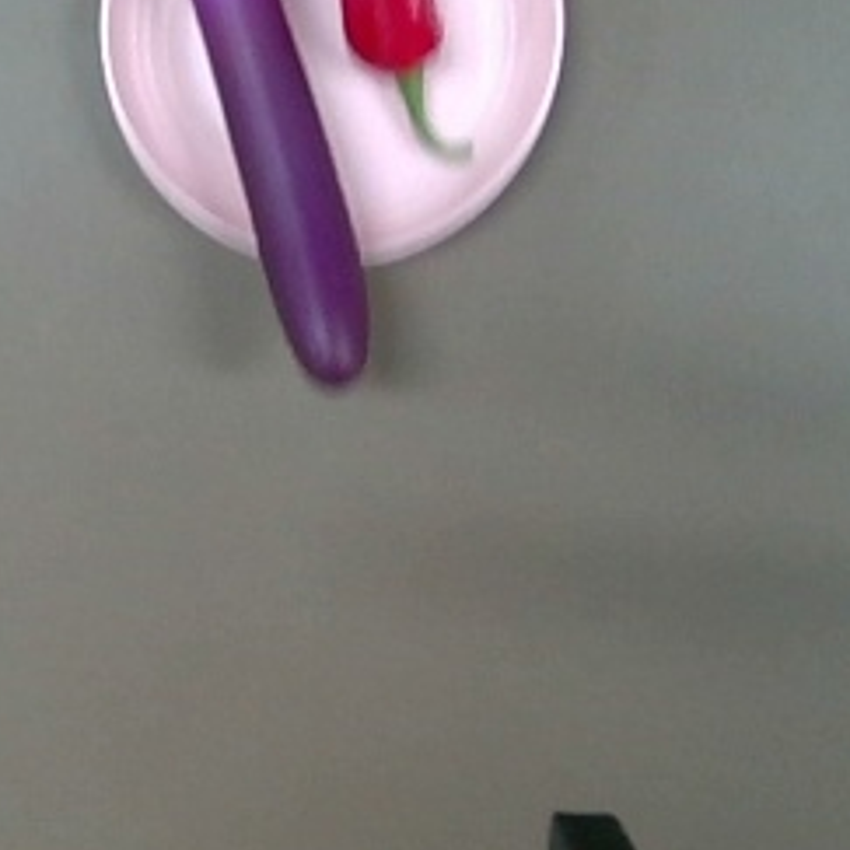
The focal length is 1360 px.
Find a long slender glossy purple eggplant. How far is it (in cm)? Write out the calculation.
Pixel: (306, 239)
Endpoints: (222, 101), (306, 77)
Apparent size = sqrt((306 - 222)^2 + (101 - 77)^2) = 87 px
Physical size ≈ 3.6 cm
Depth = focal length * physical size / apparent size = 1360 * 3.6 / 87 = 56.3 cm
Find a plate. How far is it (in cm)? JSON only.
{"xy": [491, 75], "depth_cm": 60.2}
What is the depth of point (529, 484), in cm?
63.4
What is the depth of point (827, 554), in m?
0.632
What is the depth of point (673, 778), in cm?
65.0
